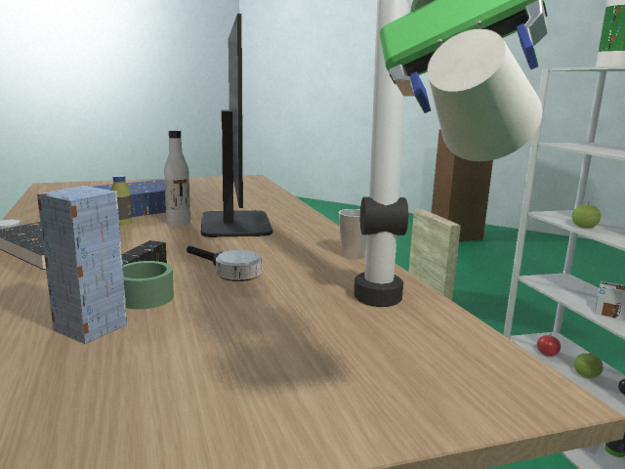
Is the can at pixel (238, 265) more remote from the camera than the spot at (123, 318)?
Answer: Yes
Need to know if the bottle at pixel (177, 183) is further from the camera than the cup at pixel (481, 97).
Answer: Yes
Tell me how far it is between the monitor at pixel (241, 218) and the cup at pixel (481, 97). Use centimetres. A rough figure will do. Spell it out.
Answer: Ninety-eight centimetres
